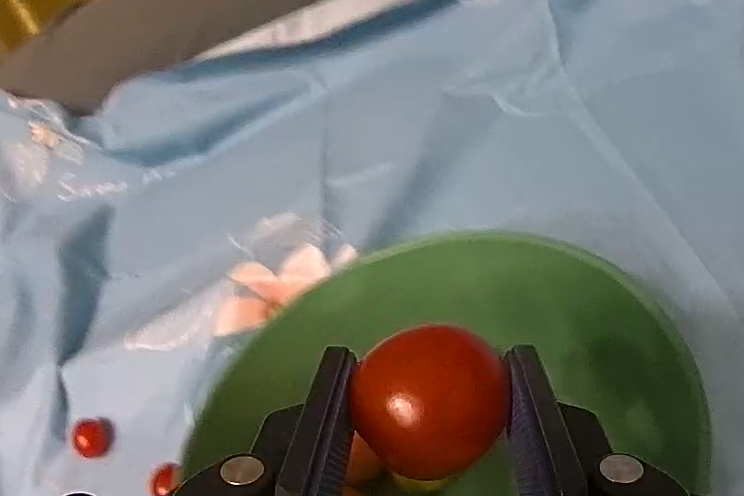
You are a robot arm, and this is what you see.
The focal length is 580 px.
> Because of the blue cloth @ x=742, y=65, which side of the frame is the risky lane, left or right?
right
> Which way should the blue cloth @ x=742, y=65 be pushed to move it toward the middle of the photo, left or right?
left
